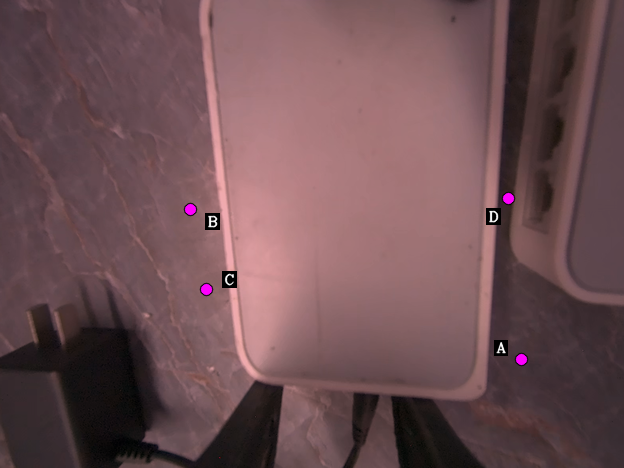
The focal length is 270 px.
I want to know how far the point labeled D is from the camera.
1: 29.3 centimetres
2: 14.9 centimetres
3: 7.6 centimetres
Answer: 3: 7.6 centimetres
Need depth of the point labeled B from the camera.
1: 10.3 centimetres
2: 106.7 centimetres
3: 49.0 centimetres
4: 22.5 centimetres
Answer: 1: 10.3 centimetres
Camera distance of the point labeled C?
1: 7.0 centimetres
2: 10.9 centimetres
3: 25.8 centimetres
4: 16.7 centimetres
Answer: 2: 10.9 centimetres
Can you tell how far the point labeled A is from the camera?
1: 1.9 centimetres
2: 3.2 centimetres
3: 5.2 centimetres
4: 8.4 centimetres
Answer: 4: 8.4 centimetres
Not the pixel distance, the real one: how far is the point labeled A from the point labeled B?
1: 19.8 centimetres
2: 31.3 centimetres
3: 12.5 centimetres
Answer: 3: 12.5 centimetres
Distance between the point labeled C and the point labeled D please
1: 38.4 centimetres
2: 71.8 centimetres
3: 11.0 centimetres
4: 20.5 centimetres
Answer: 3: 11.0 centimetres
